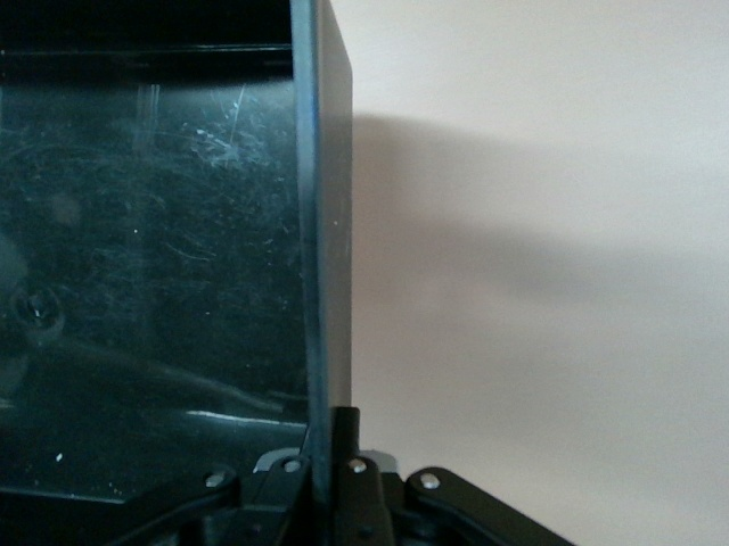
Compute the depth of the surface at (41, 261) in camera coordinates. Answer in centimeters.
21.2 centimeters.
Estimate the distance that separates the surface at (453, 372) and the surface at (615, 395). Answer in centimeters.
Roughly 10.9 centimeters.
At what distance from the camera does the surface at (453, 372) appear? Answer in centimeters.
29.9 centimeters from the camera.
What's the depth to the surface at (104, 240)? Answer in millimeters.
Its depth is about 207 millimeters.
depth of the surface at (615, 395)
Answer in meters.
It's about 0.294 meters away.
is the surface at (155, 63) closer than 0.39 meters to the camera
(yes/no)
yes
